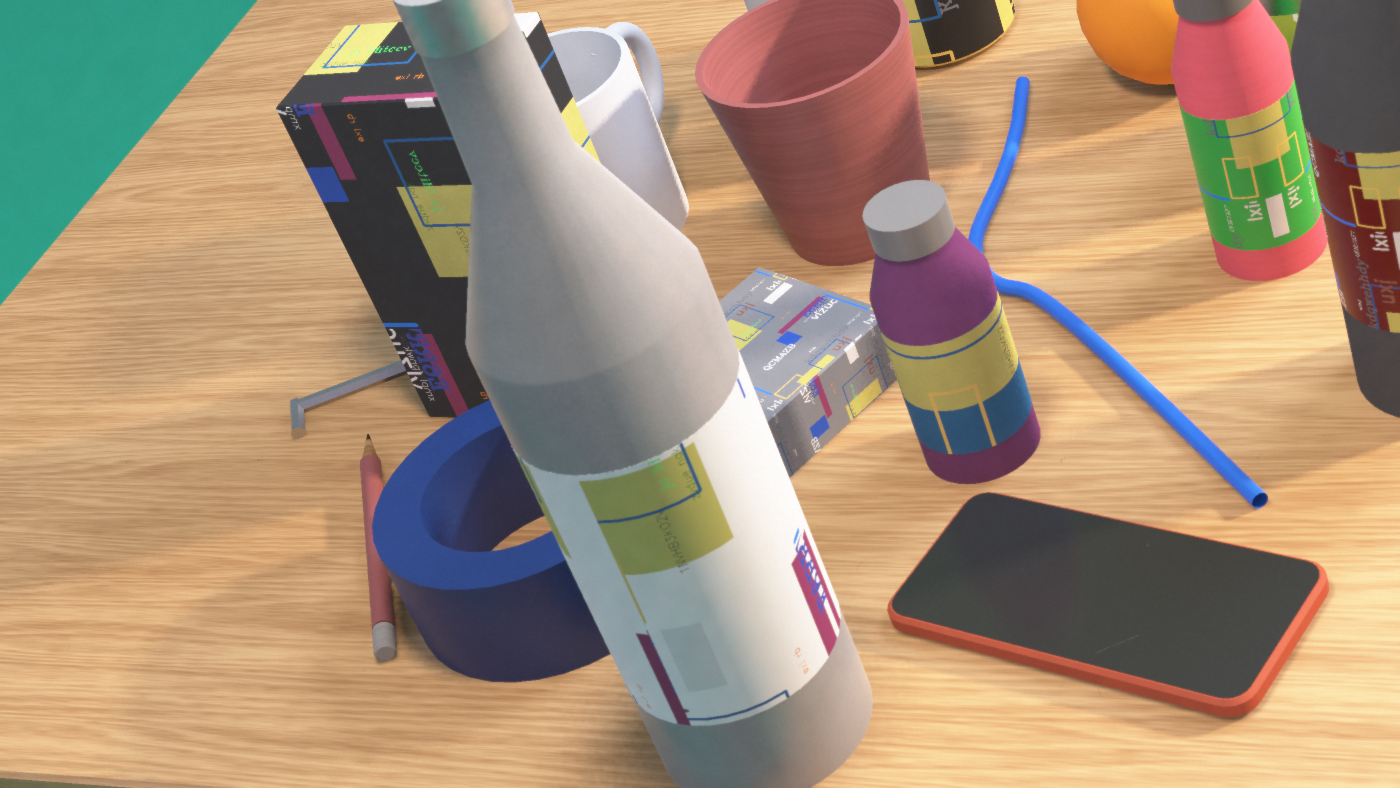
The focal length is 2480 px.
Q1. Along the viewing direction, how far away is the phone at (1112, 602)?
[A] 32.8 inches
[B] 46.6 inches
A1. [A]

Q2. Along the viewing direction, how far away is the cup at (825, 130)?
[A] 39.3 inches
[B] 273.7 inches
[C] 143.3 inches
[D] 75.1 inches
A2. [A]

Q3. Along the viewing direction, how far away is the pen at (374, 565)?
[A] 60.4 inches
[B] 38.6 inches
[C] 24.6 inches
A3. [B]

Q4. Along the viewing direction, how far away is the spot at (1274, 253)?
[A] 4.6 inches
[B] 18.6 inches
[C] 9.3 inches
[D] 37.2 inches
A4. [D]

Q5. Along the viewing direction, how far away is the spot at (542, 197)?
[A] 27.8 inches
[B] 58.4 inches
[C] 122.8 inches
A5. [A]

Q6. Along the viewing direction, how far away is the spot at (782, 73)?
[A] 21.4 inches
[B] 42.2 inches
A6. [B]

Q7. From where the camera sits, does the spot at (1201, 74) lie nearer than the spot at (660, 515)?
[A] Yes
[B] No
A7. [B]

